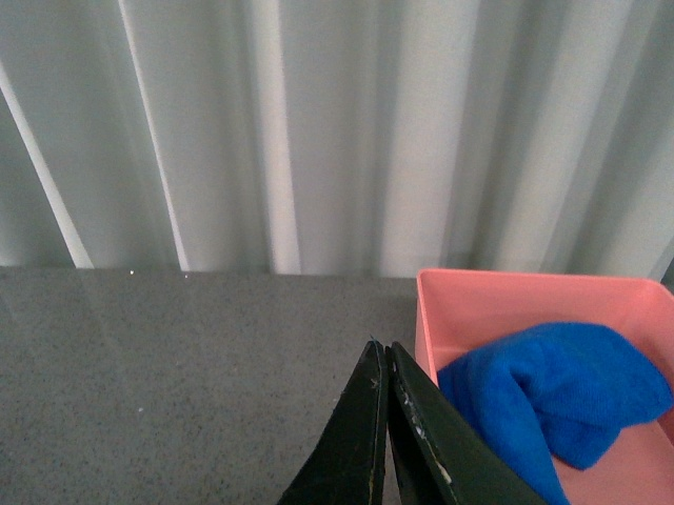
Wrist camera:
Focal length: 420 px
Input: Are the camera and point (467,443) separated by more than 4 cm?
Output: yes
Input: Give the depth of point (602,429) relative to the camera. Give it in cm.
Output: 34.1 cm
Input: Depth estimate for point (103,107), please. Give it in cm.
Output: 52.6 cm
